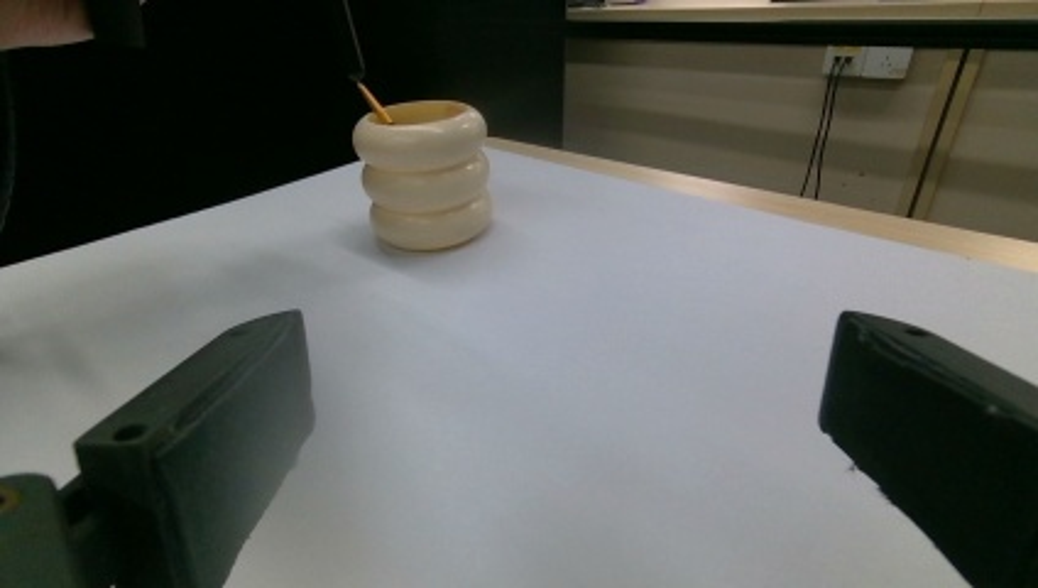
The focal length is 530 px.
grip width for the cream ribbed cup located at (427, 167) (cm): 9.5
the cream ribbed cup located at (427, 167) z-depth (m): 0.383
